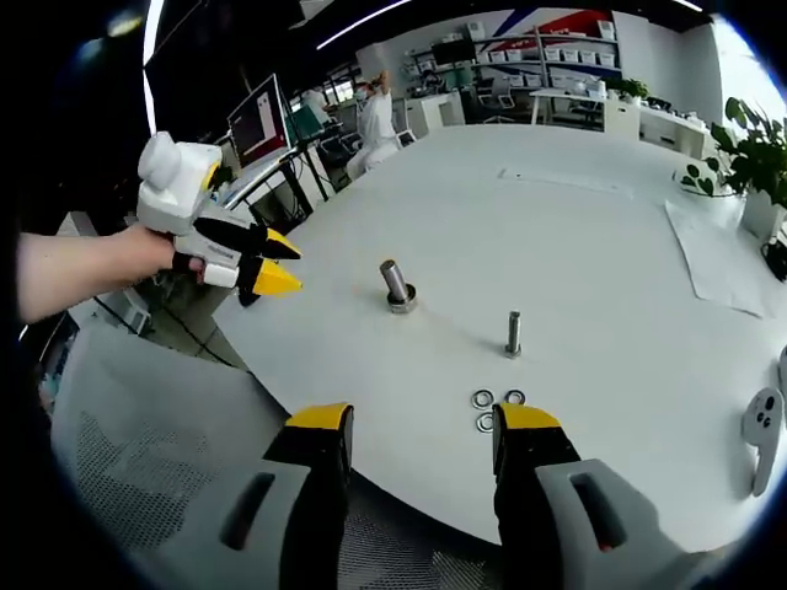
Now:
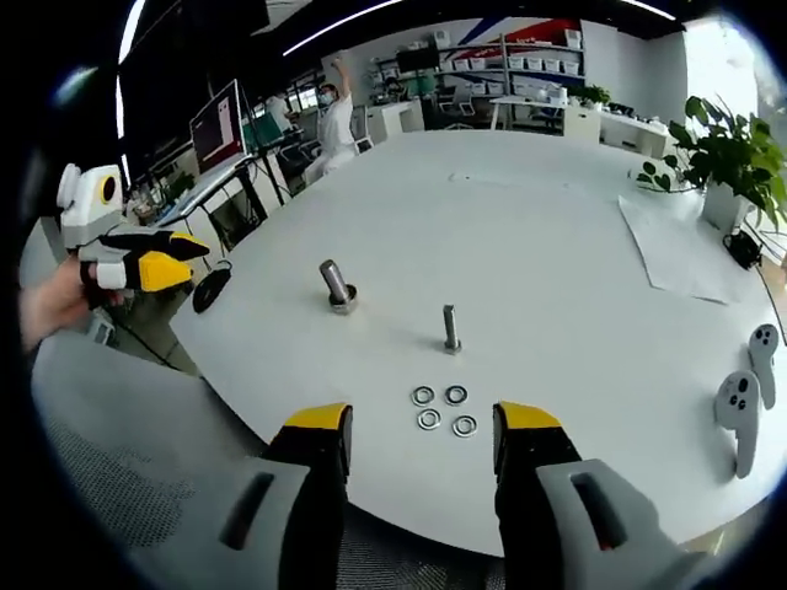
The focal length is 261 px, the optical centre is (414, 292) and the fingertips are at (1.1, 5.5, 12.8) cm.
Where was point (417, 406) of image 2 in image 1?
[477, 409]
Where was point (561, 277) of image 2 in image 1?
[613, 283]
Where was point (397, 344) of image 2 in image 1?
[457, 347]
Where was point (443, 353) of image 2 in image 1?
[503, 357]
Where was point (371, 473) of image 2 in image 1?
[426, 476]
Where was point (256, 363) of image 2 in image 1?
[309, 360]
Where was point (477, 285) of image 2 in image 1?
[532, 289]
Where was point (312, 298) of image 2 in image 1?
[370, 296]
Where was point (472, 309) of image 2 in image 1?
[534, 314]
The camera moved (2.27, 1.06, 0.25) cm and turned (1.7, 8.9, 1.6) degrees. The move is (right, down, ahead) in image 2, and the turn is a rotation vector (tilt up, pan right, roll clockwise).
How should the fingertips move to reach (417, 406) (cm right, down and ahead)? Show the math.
In image 1: (477, 409)
Lens distortion: too large to triangulate
Estimated depth ≈ 21.4 cm
Right of the camera ≈ 0.3 cm
Down from the camera ≈ 10.0 cm
From the fingertips = (right, down, depth) - fingertips = (0.3, 10.0, 21.4) - (1.1, 5.5, 12.8) = (-0.8, 4.5, 8.6) cm
Between the fingers? no
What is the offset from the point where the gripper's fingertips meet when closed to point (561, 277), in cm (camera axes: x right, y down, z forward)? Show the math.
In image 1: (613, 283)
Lens distortion: too large to triangulate
Estimated depth ≈ 28.7 cm
Right of the camera ≈ 18.2 cm
Down from the camera ≈ -1.9 cm
From the fingertips = (right, down, depth) - fingertips = (18.2, -1.9, 28.7) - (1.1, 5.5, 12.8) = (17.1, -7.4, 15.9) cm
Between the fingers? no
